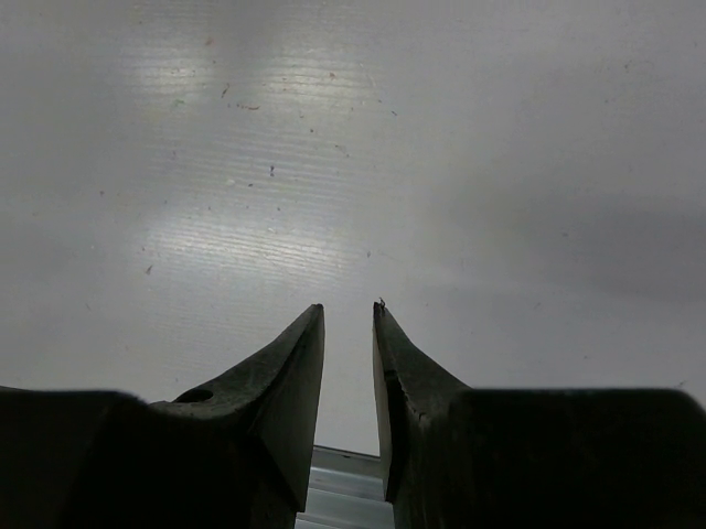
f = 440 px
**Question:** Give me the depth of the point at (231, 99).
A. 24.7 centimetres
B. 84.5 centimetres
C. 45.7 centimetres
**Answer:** A

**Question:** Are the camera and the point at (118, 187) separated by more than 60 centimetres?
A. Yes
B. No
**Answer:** B

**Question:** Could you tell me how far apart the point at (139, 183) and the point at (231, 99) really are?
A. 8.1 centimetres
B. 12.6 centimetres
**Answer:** A

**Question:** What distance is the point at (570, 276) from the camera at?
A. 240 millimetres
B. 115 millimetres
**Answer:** A

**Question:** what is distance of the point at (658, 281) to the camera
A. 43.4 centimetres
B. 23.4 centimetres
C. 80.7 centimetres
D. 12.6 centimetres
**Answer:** B

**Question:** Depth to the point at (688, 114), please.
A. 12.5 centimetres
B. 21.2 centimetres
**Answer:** B

